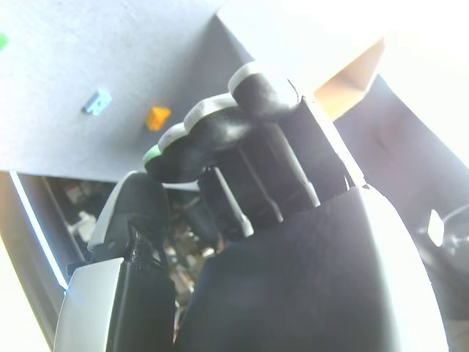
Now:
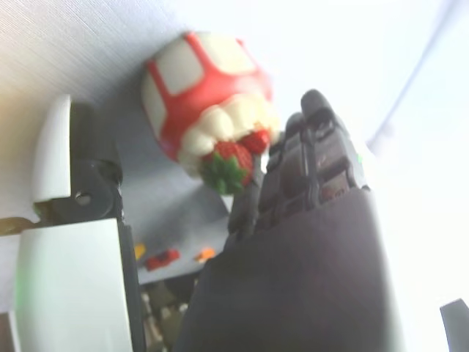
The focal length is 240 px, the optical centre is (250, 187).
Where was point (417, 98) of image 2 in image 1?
out of view
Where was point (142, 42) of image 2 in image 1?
out of view
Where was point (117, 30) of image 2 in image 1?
out of view
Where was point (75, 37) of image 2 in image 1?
out of view
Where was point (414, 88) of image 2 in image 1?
out of view
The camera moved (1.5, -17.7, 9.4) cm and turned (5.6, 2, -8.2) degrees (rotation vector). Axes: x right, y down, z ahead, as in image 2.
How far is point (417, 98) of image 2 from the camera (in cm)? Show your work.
Match in image 1: out of view, so can't triangulate
Estimated depth ≈ 31.5 cm
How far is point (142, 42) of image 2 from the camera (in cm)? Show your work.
Match in image 1: out of view, so can't triangulate
Estimated depth ≈ 10.8 cm
